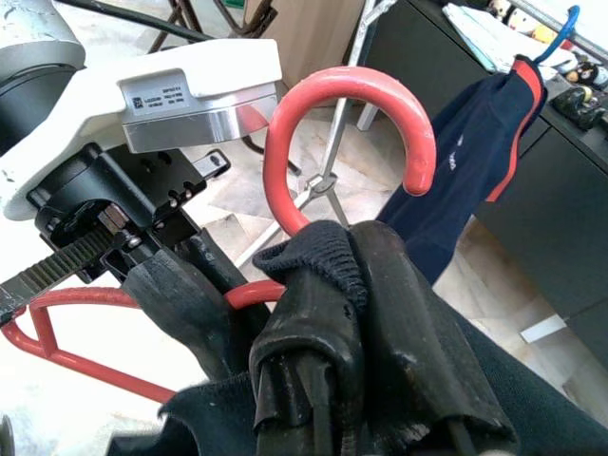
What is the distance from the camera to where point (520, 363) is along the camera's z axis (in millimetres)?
106

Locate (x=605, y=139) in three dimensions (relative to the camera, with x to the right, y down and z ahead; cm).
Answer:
(70.9, -20.0, 89.8)

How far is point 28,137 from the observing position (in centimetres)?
12.2

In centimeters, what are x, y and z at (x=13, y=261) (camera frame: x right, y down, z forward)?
(-65.9, 8.5, 86.7)

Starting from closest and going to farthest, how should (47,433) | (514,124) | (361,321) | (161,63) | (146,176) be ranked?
(361,321), (161,63), (146,176), (514,124), (47,433)

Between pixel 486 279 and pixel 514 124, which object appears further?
pixel 486 279

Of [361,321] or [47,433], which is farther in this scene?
[47,433]

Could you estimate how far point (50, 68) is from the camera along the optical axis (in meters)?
0.146

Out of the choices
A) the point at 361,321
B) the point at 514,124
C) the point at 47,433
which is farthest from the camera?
the point at 47,433

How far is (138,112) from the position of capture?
0.365 ft

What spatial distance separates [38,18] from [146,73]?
0.086 meters

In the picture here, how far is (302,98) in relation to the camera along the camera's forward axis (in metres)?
0.102

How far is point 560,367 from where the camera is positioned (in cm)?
104.0

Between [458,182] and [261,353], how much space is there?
0.539 m

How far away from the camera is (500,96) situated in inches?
20.05

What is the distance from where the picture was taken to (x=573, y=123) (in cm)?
89.6

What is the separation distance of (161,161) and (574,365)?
1.281m

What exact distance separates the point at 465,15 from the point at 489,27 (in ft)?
0.225

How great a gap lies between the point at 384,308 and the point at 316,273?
13 mm

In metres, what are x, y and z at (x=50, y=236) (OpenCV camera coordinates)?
(-0.088, 0.004, 0.133)

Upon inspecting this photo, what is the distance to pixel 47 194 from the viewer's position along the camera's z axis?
12.8 cm

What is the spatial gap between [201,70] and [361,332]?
79 mm

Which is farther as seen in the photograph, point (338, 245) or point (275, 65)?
point (275, 65)
